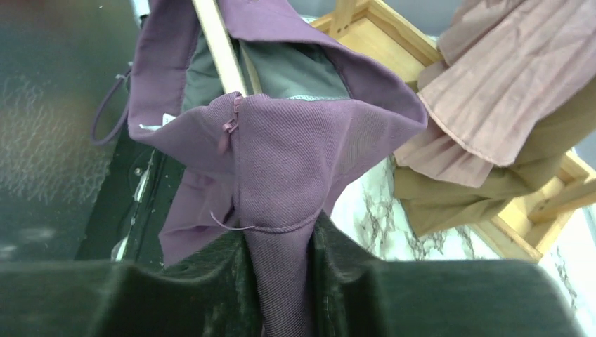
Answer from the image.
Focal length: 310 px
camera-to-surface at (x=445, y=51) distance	409 millimetres.
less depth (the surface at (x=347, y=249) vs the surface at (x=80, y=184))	The surface at (x=347, y=249).
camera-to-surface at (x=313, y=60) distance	182 millimetres.
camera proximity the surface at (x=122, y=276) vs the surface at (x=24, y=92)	The surface at (x=122, y=276).
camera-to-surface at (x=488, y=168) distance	376 millimetres.
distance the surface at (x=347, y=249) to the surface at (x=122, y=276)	63 millimetres.
